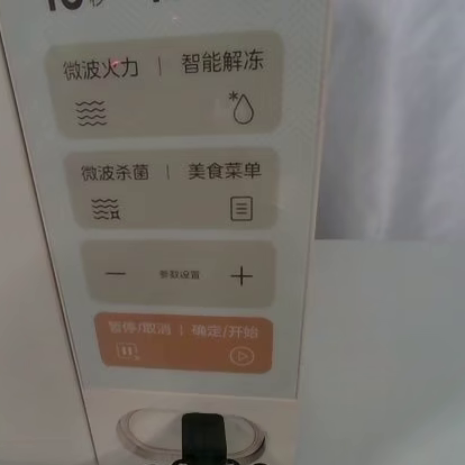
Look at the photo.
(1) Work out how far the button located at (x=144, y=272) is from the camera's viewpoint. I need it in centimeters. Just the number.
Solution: 13.6
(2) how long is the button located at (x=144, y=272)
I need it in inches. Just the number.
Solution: 2.3
